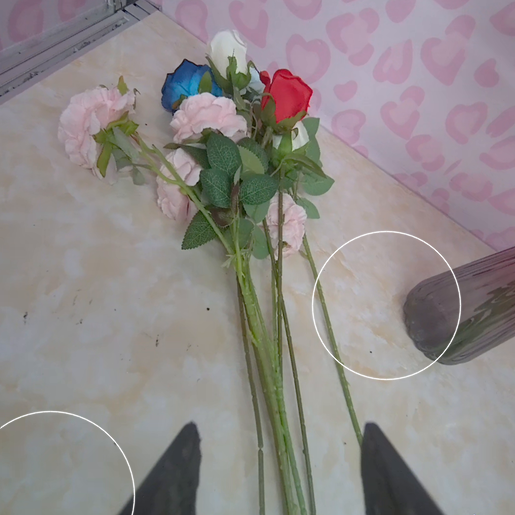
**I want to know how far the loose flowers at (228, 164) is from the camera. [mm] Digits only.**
310

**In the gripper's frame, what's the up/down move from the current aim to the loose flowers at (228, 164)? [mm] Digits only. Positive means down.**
-20

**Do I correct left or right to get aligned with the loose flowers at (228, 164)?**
left

